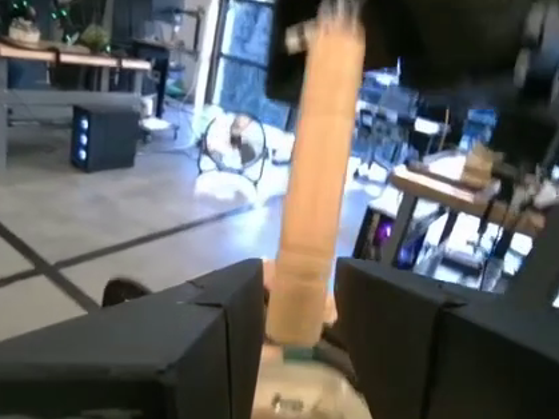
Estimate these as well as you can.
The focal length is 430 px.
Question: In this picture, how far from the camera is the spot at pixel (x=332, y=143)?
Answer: 124 millimeters.

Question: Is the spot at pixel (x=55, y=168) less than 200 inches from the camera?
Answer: Yes.

